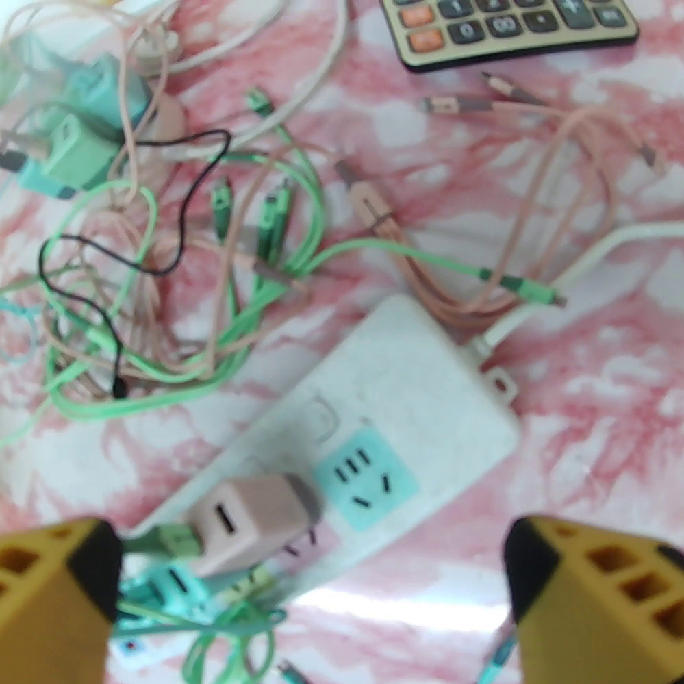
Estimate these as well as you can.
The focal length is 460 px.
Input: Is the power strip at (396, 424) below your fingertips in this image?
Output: No.
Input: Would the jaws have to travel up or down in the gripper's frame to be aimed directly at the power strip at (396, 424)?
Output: You'd move down.
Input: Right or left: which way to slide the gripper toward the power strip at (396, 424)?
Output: Right for the power strip at (396, 424).
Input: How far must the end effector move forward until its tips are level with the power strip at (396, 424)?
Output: 0.080 meters more.
